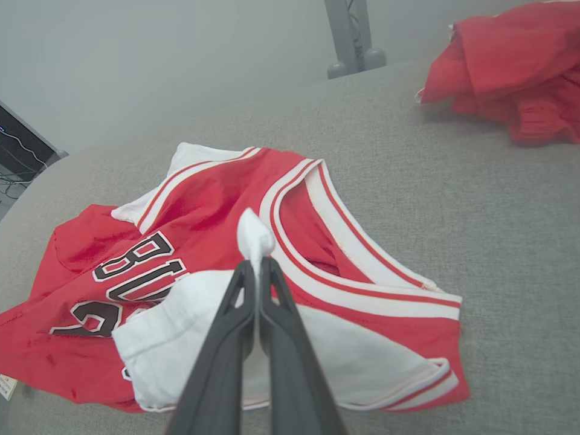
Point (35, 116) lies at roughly 82.8 cm from the camera.
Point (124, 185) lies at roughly 39.9 cm from the camera.
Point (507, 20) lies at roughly 24.3 cm from the camera.
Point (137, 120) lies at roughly 80.3 cm from the camera.
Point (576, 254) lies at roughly 17.2 cm from the camera.
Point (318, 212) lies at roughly 23.8 cm from the camera.
